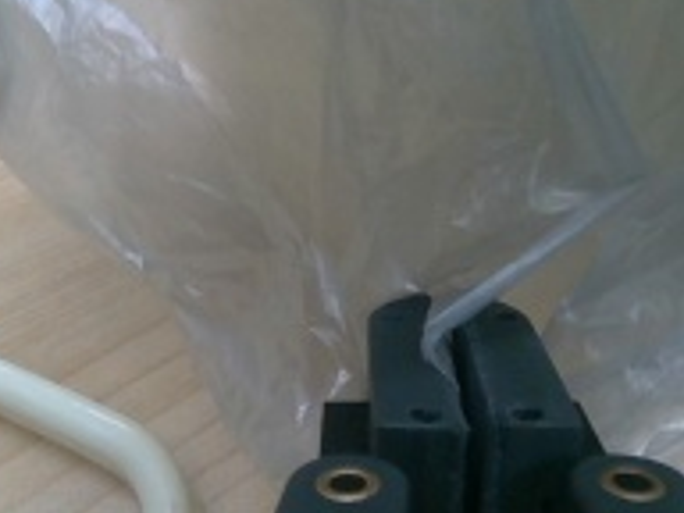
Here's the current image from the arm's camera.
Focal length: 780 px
The surface at (x=16, y=393) and the surface at (x=521, y=151) differ in depth, and the closer of them is the surface at (x=521, y=151).
Of the bag at (x=461, y=105) and the surface at (x=144, y=507), the camera is closer to the bag at (x=461, y=105).
Along the optical axis, the surface at (x=425, y=322) is offset behind the surface at (x=553, y=457) by 1.0 inches.
The camera's distance to the surface at (x=532, y=283) comes out to 4.5 inches.
